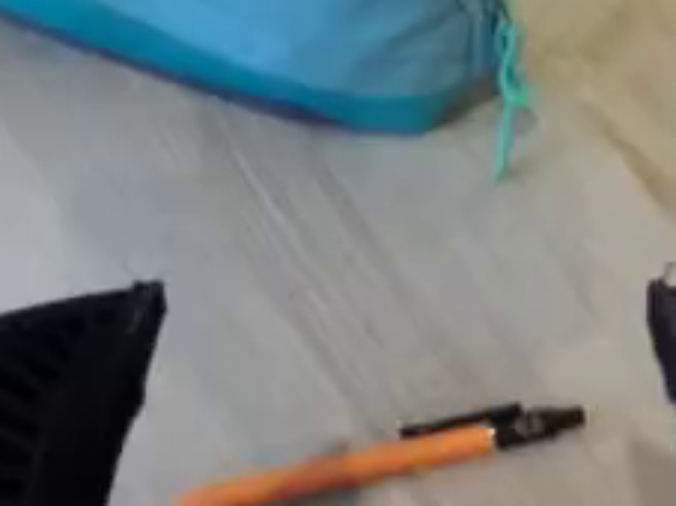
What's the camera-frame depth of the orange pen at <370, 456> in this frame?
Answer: Approximately 38.1 centimeters
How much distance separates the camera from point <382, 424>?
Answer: Approximately 39.1 centimeters
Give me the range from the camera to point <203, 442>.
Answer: Approximately 39.5 centimeters
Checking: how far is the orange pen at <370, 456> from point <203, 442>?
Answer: Approximately 6.1 centimeters
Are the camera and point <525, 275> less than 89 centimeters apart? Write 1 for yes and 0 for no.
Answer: 1
